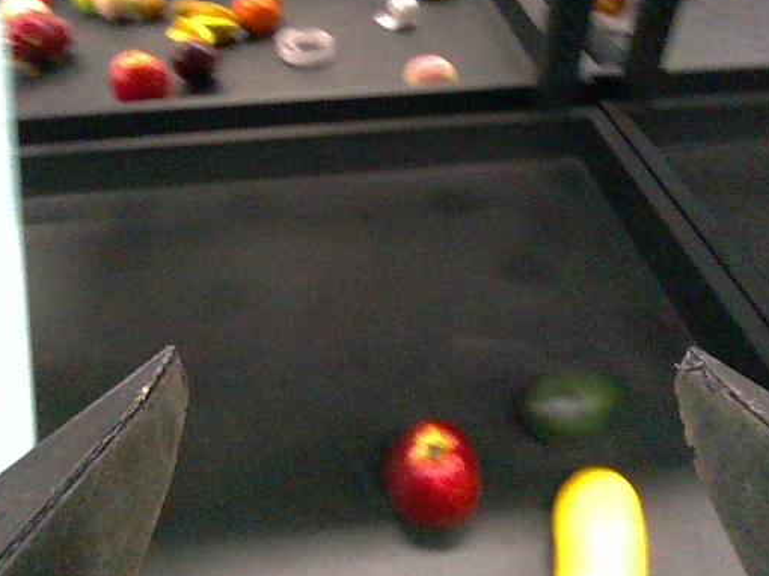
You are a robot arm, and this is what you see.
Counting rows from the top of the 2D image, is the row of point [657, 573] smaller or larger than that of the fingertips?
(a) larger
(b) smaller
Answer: (a) larger
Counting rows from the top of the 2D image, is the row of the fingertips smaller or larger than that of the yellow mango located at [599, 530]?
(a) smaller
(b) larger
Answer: (a) smaller
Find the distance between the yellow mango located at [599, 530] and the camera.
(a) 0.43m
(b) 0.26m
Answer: (a) 0.43m
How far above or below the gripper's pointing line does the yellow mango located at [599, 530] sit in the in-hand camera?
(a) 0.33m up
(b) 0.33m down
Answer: (b) 0.33m down
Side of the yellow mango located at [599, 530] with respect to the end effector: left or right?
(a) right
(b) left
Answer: (a) right
